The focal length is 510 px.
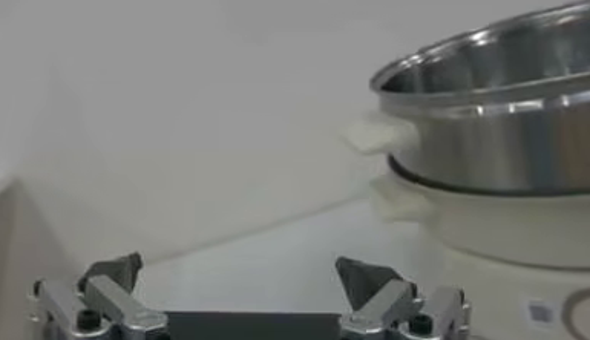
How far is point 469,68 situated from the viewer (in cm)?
55.3

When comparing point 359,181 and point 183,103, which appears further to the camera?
point 359,181

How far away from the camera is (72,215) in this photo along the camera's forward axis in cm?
75.3

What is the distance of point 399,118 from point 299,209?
0.396m

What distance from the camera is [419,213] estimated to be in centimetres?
41.6

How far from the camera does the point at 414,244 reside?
618mm

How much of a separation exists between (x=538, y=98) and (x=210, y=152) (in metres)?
0.505

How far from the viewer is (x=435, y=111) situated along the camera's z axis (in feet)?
1.185

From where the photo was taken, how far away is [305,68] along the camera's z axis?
0.721 m

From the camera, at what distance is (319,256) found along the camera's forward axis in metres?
0.655

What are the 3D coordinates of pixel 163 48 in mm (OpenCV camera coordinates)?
(-188, -173, 693)

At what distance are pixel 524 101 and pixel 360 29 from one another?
424 mm

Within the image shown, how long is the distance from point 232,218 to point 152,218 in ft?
0.406

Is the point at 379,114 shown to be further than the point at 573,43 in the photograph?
No

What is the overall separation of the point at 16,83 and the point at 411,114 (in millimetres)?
587

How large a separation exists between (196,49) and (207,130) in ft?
0.391

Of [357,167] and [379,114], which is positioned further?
[357,167]

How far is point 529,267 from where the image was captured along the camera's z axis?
383 mm

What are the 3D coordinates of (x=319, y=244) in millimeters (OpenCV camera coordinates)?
(30, 97, 684)

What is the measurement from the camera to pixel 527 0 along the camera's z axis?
2.374 feet

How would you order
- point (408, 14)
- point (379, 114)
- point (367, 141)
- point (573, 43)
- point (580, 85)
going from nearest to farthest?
point (580, 85) < point (367, 141) < point (379, 114) < point (573, 43) < point (408, 14)

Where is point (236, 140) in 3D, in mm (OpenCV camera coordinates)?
(-88, -44, 742)

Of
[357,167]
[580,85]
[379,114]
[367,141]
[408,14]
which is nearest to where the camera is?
[580,85]
